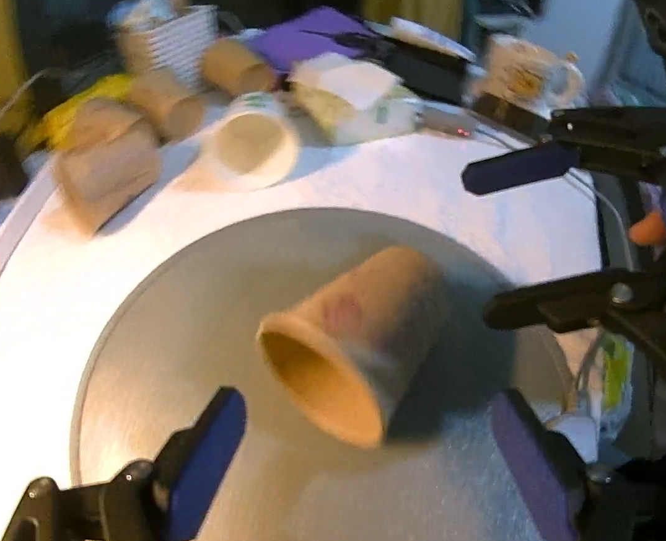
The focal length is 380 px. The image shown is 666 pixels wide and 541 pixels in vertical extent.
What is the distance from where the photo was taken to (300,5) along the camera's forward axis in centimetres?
90.2

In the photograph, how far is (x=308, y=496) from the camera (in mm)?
164

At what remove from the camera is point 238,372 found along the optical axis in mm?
208

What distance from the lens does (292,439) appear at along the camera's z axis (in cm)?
18.3

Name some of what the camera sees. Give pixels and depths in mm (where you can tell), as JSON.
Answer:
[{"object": "tan paper cup", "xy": [362, 339]}, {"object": "white mug", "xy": [254, 147], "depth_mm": 303}, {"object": "purple sheet", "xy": [306, 35], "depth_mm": 484}, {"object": "round grey mat", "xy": [220, 329], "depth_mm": 226}, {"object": "tissue pack", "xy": [356, 100], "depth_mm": 318}, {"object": "cardboard box", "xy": [111, 168], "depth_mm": 265}]

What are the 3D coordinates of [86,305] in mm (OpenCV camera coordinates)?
(-185, 23, 239)

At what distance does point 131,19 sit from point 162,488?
0.474 metres

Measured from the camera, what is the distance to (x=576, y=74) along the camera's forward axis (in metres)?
0.391

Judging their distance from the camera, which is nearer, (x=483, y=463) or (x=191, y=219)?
(x=483, y=463)

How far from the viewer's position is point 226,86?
399 millimetres

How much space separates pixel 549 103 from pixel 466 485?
1.598 feet

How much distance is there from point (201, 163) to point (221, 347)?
0.205 m

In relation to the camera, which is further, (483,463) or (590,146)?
(483,463)

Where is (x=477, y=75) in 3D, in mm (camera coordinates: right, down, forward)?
(207, -294, 480)

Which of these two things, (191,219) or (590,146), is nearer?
(590,146)

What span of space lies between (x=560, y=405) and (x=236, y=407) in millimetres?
190

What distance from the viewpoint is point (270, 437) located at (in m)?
0.184

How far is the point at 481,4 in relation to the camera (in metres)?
1.044
